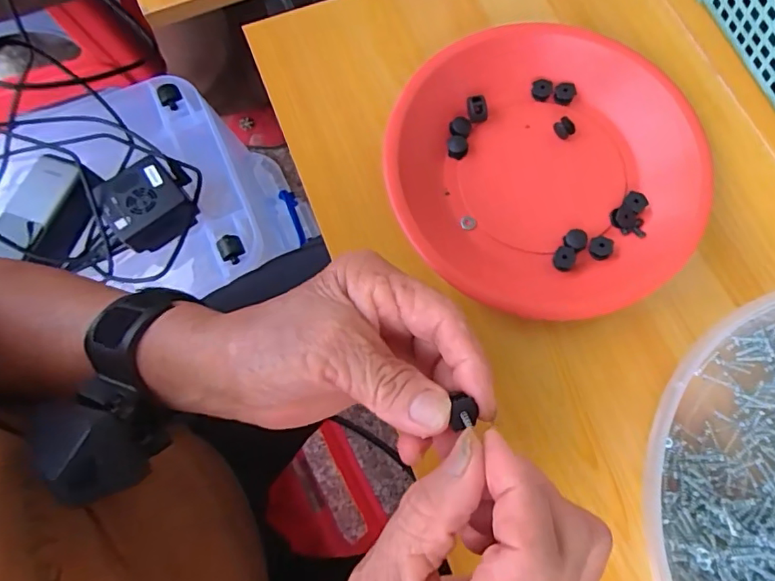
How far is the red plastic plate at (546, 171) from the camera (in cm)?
31.8
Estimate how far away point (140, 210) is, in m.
0.531
